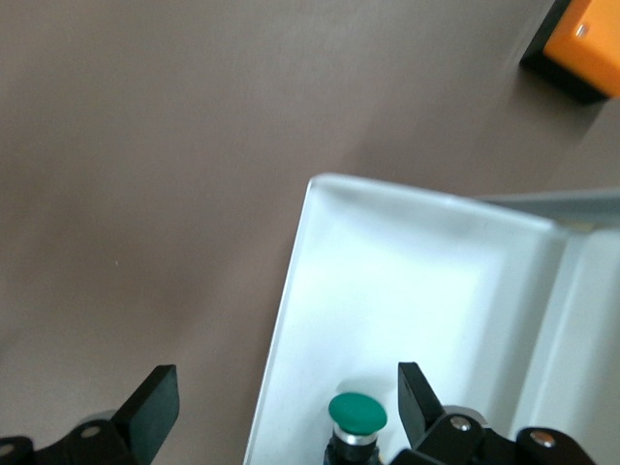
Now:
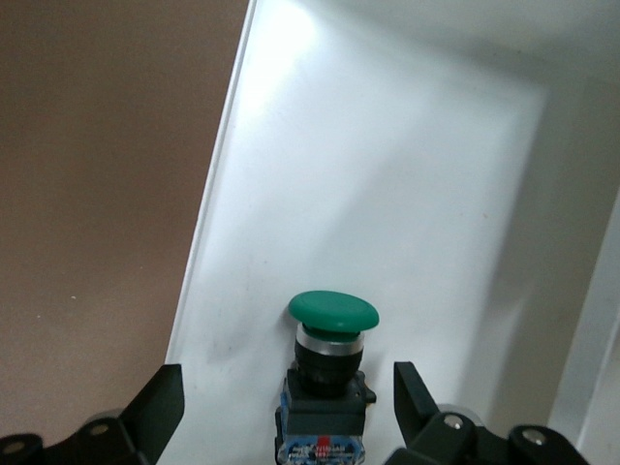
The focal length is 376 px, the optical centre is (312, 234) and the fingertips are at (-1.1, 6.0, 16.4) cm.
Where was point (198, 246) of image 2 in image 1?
[270, 362]
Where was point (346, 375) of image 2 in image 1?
[365, 457]
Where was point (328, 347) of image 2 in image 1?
[353, 439]
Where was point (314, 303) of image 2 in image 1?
[345, 407]
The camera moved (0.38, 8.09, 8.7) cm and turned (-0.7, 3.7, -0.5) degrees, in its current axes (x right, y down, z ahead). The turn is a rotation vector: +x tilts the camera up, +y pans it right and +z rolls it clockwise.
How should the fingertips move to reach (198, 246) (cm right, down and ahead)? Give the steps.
Same point in image 1: (270, 362)
Lens distortion: small
With the camera's turn undone = (270, 362) rotated by (0.7, -3.7, 0.5) degrees = (244, 358)
Parallax in y = 358 − 246 = 112 px
Pixels from centre = 358 − 234 = 124 px
Depth = (focal length × move down − pixels from centre × move ahead) ÷ parallax = (376 × 8.09 − 124 × 8.7) ÷ 112 = (3041.84 − 1078.8) ÷ 112 = 1963.04 ÷ 112 = 17.5 cm
Right of the camera = (x − centre x) × depth ÷ focal length = (198 − 312) × 17.5 ÷ 376 = -5.3 cm
Down from the camera = (y − centre y) × depth ÷ focal length = (246 − 234) × 17.5 ÷ 376 = 0.6 cm
From the fingertips = (right, down, depth) − fingertips = (-5.3, 0.6, 17.5) − (-1.1, 6.0, 16.4) = (-4.2, -5.4, 1.1) cm
Would the fingertips close on that exact spot? no
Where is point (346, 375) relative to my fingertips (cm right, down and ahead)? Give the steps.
Same point in image 1: (365, 457)
Lens distortion: small
With the camera's turn undone = (365, 457) rotated by (0.7, -3.7, 0.5) degrees = (338, 450)
Parallax in y = 450 − 375 = 75 px
Pixels from centre = 450 − 234 = 216 px
Depth = (focal length × move down − pixels from centre × move ahead) ÷ parallax = (376 × 8.09 − 216 × 8.7) ÷ 75 = (3041.84 − 1879.2) ÷ 75 = 1162.64 ÷ 75 = 15.5 cm
Right of the camera = (x − centre x) × depth ÷ focal length = (346 − 312) × 15.5 ÷ 376 = 1.4 cm
Down from the camera = (y − centre y) × depth ÷ focal length = (375 − 234) × 15.5 ÷ 376 = 5.8 cm
From the fingertips = (right, down, depth) − fingertips = (1.4, 5.8, 15.5) − (-1.1, 6.0, 16.4) = (2.5, -0.2, -0.9) cm
Would the fingertips close on that exact spot? maybe
